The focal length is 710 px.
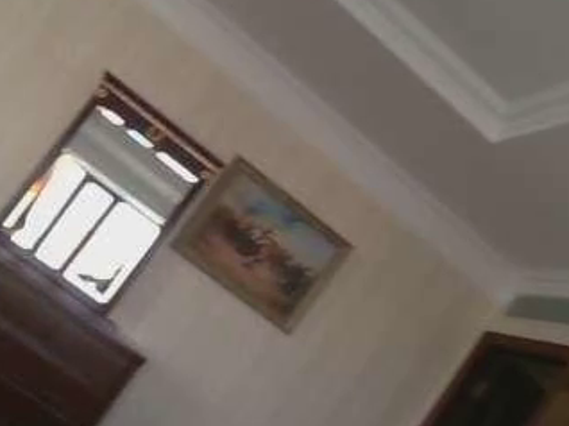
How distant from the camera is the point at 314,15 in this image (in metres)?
3.08

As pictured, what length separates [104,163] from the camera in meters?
3.45

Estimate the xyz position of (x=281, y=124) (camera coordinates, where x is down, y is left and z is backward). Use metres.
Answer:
(-0.452, 0.018, -3.748)

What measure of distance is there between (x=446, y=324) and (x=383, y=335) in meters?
0.38

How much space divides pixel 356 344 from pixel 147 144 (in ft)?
4.99

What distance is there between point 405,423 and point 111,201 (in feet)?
6.51

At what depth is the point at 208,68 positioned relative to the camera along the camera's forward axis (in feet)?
12.00

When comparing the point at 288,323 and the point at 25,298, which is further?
the point at 288,323

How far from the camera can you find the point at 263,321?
11.992ft

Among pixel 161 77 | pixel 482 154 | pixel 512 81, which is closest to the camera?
pixel 512 81

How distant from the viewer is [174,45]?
11.871 ft

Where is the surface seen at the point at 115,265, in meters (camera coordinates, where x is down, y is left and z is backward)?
(0.261, 0.832, -3.439)

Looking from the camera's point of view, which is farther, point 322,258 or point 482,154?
point 322,258

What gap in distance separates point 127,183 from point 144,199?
0.11 metres

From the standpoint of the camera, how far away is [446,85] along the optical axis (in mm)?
2923

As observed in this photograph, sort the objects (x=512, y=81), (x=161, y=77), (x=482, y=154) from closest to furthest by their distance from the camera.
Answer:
(x=512, y=81) < (x=482, y=154) < (x=161, y=77)

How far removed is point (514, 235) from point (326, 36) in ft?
4.71

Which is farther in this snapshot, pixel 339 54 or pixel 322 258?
pixel 322 258

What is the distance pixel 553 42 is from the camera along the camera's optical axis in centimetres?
246.5

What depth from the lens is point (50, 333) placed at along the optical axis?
2935 mm

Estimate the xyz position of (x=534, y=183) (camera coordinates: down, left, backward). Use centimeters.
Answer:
(-12.2, -107.2, -309.3)

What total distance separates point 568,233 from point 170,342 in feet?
6.49

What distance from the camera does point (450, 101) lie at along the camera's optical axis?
2.93m
